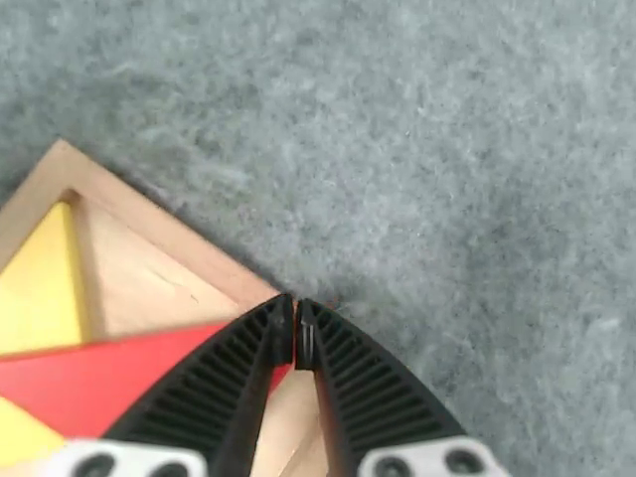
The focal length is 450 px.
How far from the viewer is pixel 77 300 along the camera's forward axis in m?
0.129

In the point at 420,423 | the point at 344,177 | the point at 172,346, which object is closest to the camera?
the point at 420,423

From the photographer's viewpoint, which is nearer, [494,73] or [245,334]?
[245,334]

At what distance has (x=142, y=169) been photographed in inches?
5.51

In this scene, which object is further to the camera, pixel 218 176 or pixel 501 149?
pixel 501 149

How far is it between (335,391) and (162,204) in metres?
0.083

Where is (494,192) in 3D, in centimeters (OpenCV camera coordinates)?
(6.1, -1.7, 16.5)

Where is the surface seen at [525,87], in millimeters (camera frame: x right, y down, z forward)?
(74, -56, 168)

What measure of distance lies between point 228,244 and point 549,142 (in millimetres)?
124

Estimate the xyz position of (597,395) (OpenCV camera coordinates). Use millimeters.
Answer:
(102, 59, 169)

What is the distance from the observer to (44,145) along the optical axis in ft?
0.443

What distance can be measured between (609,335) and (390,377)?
0.121 meters

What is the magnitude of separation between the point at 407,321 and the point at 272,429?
2.24 inches

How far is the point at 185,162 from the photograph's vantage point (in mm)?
143

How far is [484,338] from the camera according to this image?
16.1cm

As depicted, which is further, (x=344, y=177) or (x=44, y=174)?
(x=344, y=177)

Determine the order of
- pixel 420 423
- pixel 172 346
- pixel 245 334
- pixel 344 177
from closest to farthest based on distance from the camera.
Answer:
pixel 420 423 → pixel 245 334 → pixel 172 346 → pixel 344 177

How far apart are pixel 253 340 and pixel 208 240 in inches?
1.85

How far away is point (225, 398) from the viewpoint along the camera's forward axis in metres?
0.089

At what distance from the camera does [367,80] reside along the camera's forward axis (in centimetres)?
15.6

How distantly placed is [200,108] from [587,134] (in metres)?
0.144

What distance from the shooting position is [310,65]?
0.499 ft

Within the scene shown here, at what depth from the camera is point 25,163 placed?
5.27 inches
